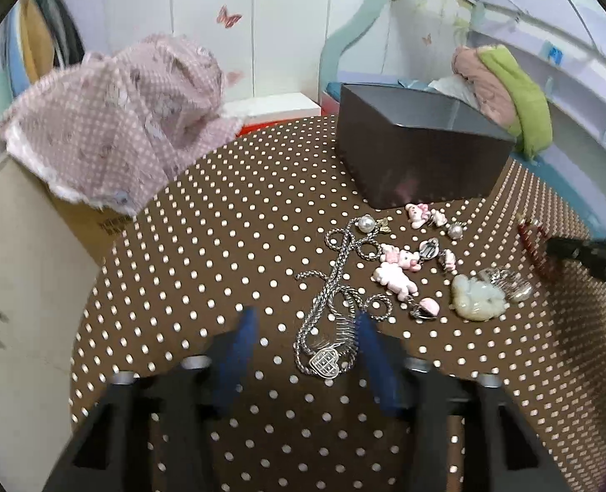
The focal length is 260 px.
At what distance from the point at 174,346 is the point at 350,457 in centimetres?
10.1

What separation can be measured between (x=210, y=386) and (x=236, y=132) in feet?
3.666

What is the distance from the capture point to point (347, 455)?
0.269 feet

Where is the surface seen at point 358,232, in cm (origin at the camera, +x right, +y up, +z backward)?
(3.6, 0.9, -16.6)

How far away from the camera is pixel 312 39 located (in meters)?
1.038

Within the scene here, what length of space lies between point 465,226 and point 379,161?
8.9 centimetres

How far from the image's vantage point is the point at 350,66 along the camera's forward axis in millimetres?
1202

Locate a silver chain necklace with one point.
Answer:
(332, 300)

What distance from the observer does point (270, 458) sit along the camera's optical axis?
0.081 metres

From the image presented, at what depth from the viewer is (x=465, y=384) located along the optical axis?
0.203ft

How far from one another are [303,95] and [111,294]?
1.389 m

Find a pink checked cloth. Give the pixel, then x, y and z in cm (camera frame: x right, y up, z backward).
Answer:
[119,117], at (-44.8, 31.7, -44.5)

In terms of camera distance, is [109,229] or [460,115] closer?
[460,115]

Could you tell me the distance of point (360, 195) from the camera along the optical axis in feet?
0.623

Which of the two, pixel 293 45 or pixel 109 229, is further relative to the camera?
pixel 293 45

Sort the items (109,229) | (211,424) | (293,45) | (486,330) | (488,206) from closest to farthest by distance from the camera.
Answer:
(211,424) < (486,330) < (488,206) < (109,229) < (293,45)

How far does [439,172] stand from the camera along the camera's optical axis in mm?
163

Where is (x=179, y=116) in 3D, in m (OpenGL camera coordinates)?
(-0.415, 0.437, -0.709)

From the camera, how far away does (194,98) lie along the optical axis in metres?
0.758
